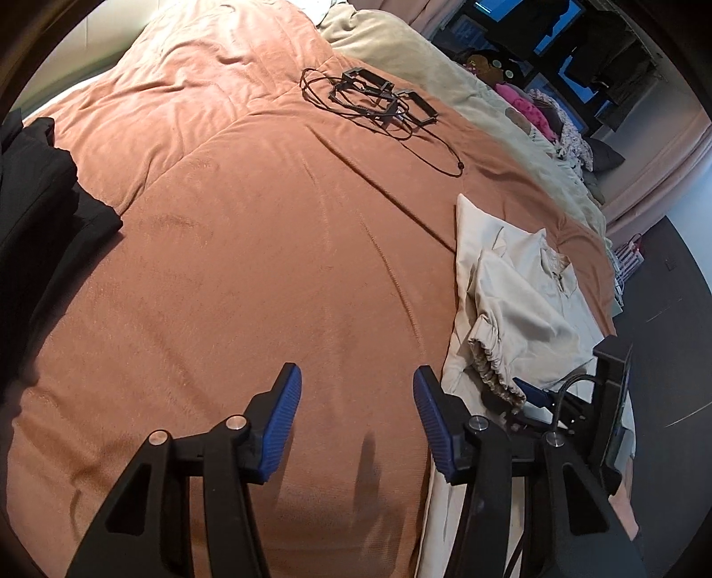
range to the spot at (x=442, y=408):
8.4 cm.
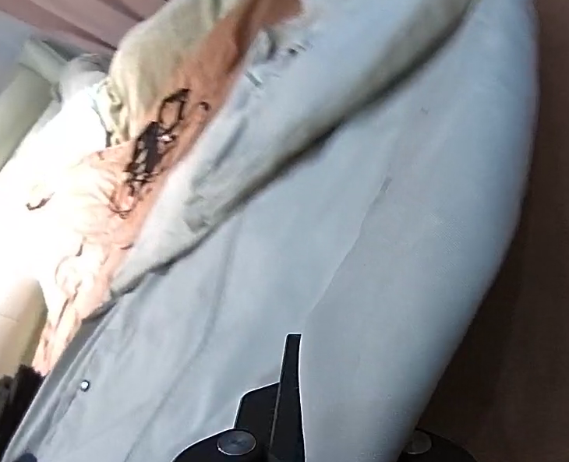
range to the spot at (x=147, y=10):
174.3 cm.
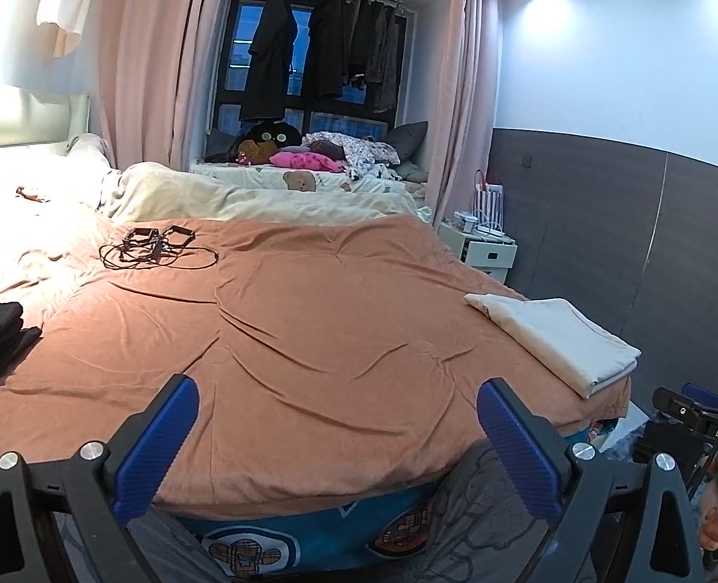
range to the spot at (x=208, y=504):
29.9 cm.
